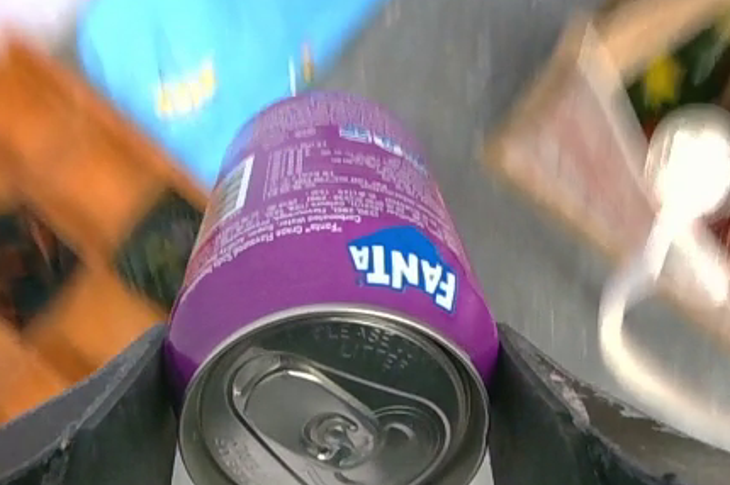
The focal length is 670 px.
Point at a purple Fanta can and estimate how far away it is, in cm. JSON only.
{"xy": [331, 321], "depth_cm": 10.0}
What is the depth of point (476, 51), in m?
0.507
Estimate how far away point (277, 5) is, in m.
0.520
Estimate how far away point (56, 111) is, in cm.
53.9
